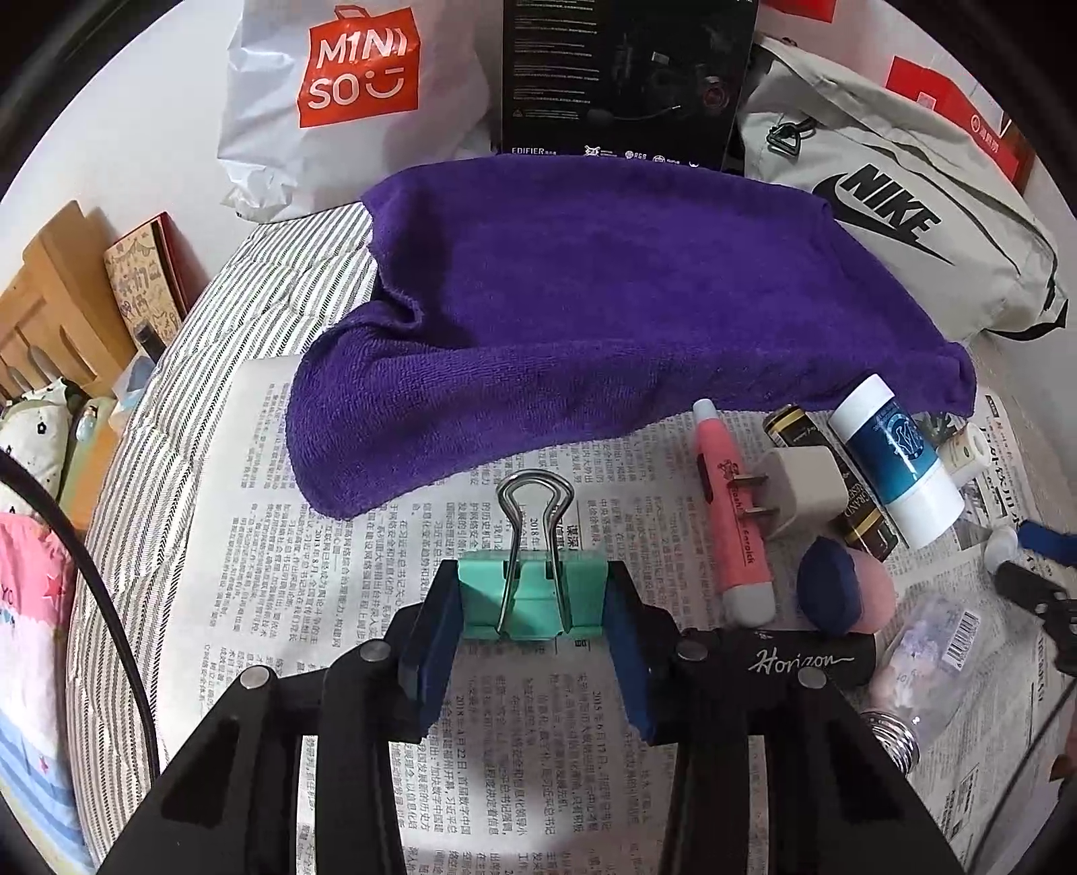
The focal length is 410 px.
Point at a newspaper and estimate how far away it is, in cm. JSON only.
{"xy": [532, 773], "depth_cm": 9.3}
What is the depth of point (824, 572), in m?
0.111
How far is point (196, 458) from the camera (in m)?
0.145
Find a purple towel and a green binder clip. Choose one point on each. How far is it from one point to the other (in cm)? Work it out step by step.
Purple towel: pixel (547, 302), depth ≈ 18.5 cm
Green binder clip: pixel (517, 593), depth ≈ 10.8 cm
Difference in the image plane ≈ 11.3 cm
Depth difference = 18.5 - 10.8 = 7.7 cm
Total distance = √(difference in the image plane² + depth difference²) = √(11.3² + 7.7²) = 13.7 cm
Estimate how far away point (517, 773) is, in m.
0.093
